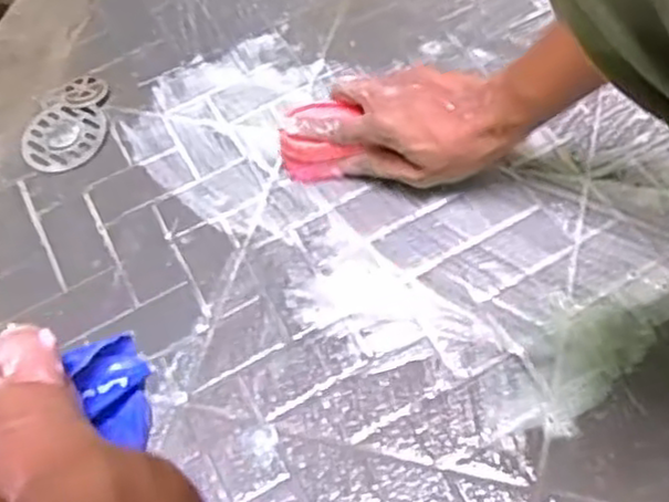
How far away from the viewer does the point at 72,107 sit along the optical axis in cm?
70.1

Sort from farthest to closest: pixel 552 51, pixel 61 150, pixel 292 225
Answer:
1. pixel 61 150
2. pixel 292 225
3. pixel 552 51

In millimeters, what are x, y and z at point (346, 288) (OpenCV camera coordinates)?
(9, 28, 574)

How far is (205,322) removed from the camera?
575 millimetres

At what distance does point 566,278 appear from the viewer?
1.824 feet

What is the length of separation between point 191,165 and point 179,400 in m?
0.21

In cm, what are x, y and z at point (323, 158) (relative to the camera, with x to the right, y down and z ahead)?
(-0.9, -7.3, 61.0)

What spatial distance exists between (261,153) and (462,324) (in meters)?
0.23

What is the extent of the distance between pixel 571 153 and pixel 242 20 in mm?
340

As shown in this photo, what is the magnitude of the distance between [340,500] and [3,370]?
0.37 meters

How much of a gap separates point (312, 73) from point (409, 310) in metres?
0.26

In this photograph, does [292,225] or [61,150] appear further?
[61,150]

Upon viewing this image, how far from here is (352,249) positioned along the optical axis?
592mm

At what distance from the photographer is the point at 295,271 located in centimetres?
58.8

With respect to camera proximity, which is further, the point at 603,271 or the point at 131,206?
the point at 131,206

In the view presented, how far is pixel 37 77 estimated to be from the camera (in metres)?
0.74

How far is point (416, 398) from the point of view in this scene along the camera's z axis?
51.9 cm

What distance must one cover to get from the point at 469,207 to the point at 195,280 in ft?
0.72

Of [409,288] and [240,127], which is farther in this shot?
[240,127]

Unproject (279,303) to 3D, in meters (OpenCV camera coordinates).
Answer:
(-0.041, 0.039, 0.574)

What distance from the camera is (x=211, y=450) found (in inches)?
20.49

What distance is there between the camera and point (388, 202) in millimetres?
611

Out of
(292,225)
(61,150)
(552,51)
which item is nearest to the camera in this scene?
(552,51)
